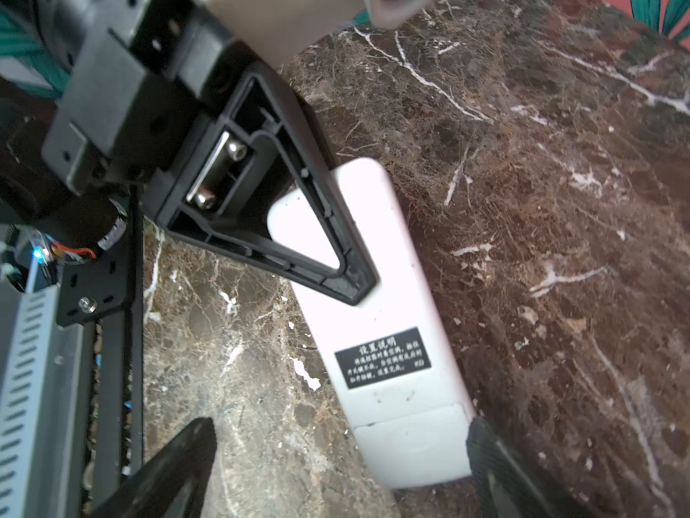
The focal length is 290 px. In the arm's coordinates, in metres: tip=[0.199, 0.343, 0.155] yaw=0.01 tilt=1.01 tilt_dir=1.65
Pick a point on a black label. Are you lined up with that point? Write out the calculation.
Black label: pixel (386, 358)
Spot straight below the gripper: (354, 446)
Gap right in the picture ≈ 0.020 m
Gap up in the picture ≈ 0.026 m
Picture right, in the arm's axes = (cos(yaw), sin(yaw)) = (cos(0.01), sin(0.01)) = (1.000, 0.010)
Picture up, in the arm's axes = (-sin(yaw), cos(yaw)) = (-0.010, 1.000)
Move = gap right * picture right + gap up * picture up = 0.020 * (1.000, 0.010) + 0.026 * (-0.010, 1.000) = (0.020, 0.026) m
Goal = tip + move = (0.199, 0.343) + (0.020, 0.026) = (0.219, 0.369) m
Length of the move = sqrt(0.020^2 + 0.026^2) = 0.033 m
Lined up (within 0.02 m)? 0.033 >= 0.02, so no
